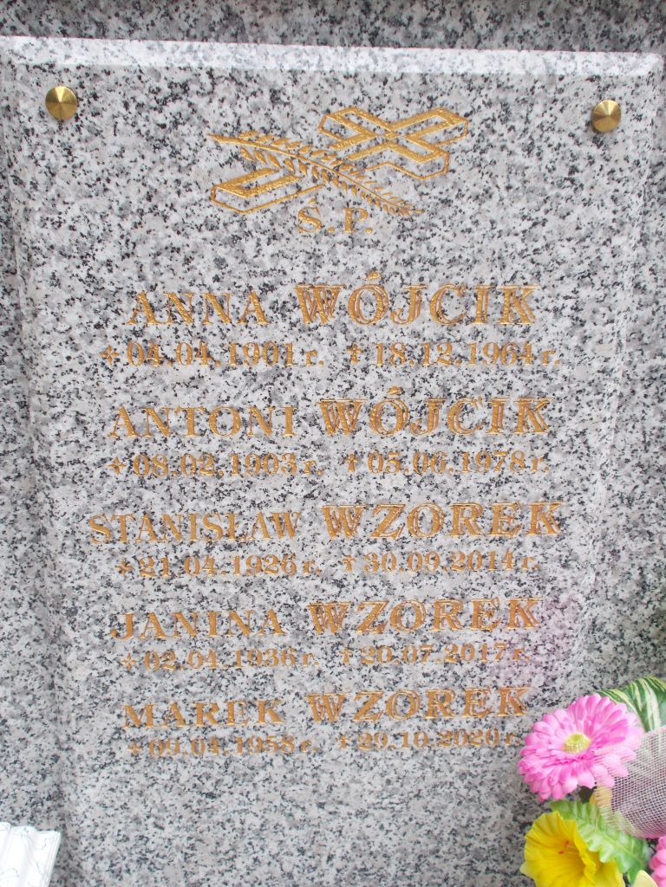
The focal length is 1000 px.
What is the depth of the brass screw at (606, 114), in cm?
69.7
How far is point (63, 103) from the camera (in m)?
0.66
